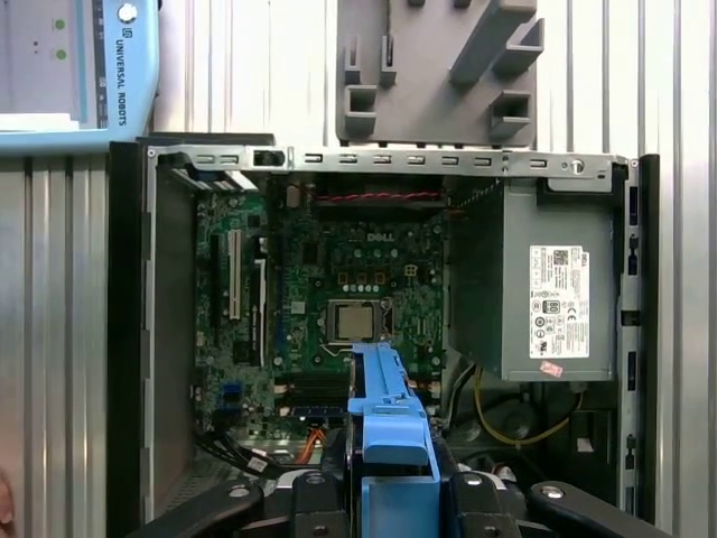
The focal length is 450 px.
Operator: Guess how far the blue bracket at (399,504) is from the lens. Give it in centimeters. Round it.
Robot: About 12 centimeters from the camera.
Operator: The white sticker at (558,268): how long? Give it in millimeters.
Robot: close to 77 millimeters
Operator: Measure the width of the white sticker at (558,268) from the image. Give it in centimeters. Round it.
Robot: 4 centimeters or so.
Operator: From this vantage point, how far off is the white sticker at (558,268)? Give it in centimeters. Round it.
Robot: Its depth is about 31 centimeters.
